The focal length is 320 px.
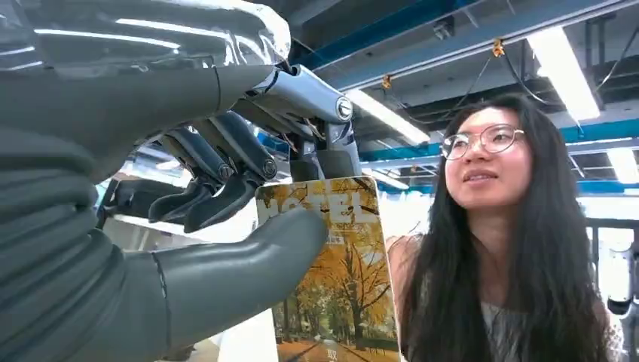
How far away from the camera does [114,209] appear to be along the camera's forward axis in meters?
1.002

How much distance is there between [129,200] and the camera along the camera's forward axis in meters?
0.935

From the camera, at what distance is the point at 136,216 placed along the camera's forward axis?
3.086 ft

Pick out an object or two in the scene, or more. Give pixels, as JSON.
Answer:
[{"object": "card", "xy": [332, 280]}]

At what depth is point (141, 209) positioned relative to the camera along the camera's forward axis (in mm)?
934
